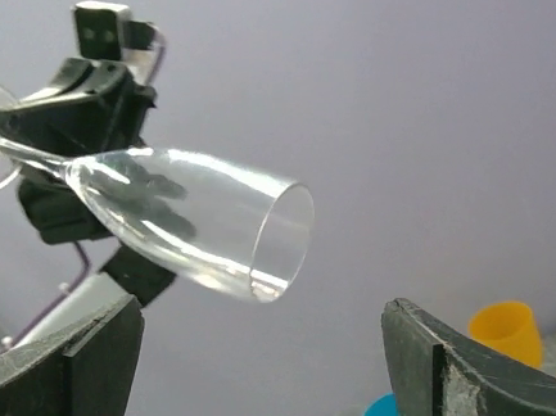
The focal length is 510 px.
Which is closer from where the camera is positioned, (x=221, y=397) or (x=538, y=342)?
(x=538, y=342)

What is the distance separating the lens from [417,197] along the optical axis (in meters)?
0.785

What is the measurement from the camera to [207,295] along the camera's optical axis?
821 millimetres

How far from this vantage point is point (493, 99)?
751 millimetres

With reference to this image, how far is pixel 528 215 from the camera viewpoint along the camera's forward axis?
79.4 centimetres

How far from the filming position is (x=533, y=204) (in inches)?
31.11

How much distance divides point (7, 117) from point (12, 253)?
0.585 meters

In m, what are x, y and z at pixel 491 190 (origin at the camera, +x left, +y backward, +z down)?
(-0.332, -0.784, -0.027)

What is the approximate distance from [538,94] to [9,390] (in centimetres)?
82.1

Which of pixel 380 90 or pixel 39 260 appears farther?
pixel 39 260

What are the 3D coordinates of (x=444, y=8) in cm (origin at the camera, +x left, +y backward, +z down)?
(-23.3, -72.0, -27.8)

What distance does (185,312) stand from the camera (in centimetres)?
82.8

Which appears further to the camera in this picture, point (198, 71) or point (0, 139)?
point (198, 71)

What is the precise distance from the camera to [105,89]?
37.0 centimetres

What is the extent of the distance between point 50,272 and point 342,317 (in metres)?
0.482

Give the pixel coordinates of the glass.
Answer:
[182, 227]

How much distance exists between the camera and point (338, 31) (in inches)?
28.59

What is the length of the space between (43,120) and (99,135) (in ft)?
0.173
